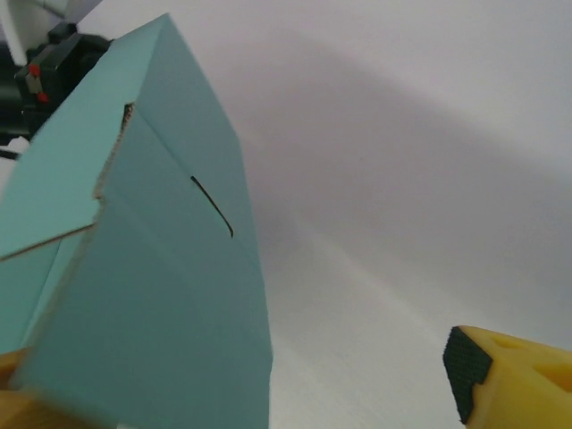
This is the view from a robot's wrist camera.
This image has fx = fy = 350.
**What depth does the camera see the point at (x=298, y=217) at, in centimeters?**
32.6

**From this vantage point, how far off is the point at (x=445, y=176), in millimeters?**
299

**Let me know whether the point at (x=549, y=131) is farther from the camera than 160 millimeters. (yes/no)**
yes

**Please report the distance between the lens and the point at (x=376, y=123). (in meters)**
0.339

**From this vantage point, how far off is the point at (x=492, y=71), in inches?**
12.7

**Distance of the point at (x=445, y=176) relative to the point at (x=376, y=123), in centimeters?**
8.5

